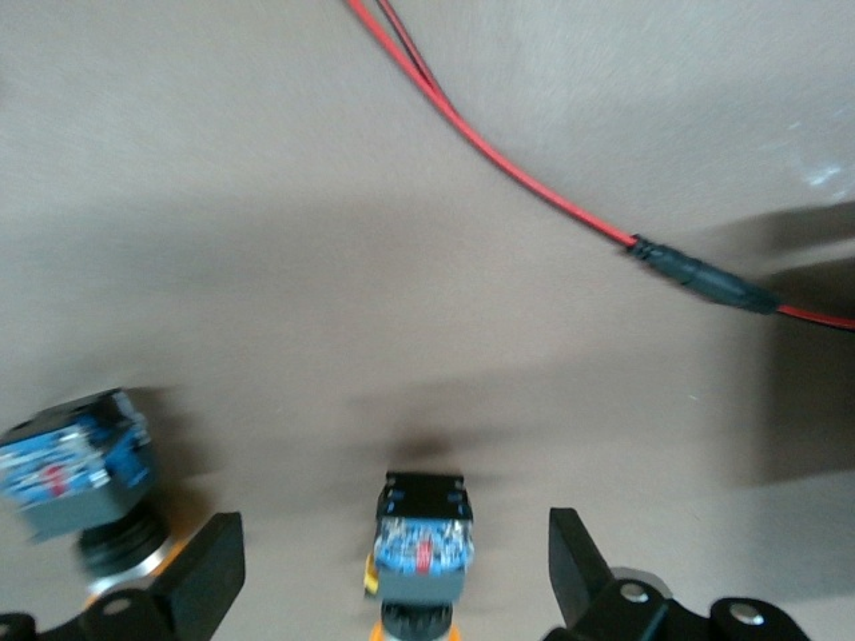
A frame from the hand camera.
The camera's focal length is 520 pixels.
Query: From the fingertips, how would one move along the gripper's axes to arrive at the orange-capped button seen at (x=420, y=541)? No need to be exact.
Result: Shift 1 cm right, 2 cm down and 2 cm forward.
